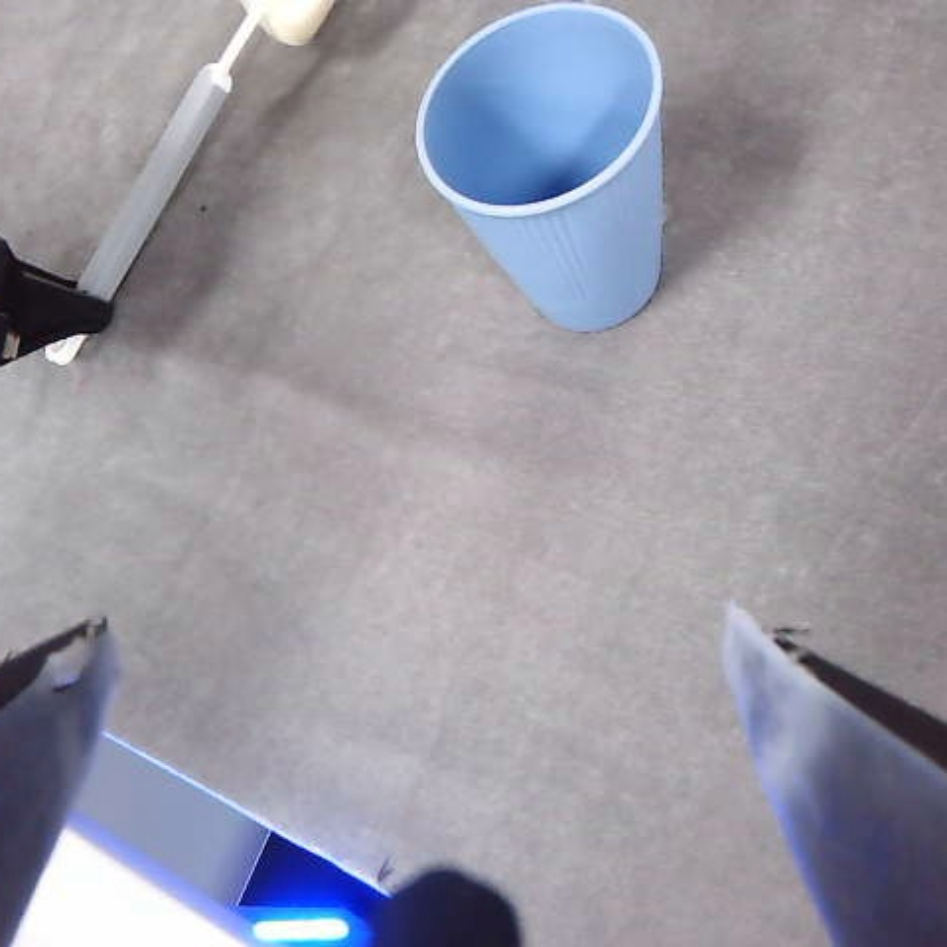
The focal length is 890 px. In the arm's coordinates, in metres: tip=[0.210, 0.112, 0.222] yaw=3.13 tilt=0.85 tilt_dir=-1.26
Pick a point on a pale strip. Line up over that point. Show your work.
Pale strip: pixel (158, 182)
Spot straight below the gripper: (620, 778)
Gap right in the image ≈ -0.228 m
Gap up in the image ≈ 0.316 m
Image right, in the arm's axes = (cos(yaw), sin(yaw)) = (cos(3.13), sin(3.13)) = (-1.000, 0.012)
Image up, in the arm's axes = (-sin(yaw), cos(yaw)) = (-0.012, -1.000)
Move = gap right · image right + gap up · image up = -0.228 · (-1.000, 0.012) + 0.316 · (-0.012, -1.000) = (0.224, -0.319) m
Target = tip + move = (0.210, 0.112) + (0.224, -0.319) = (0.434, -0.207) m
Distance to move = √(0.224² + (-0.319)²) = 0.390 m
Lined up before moving (within 0.02 m)? 0.390 ≥ 0.02, so no
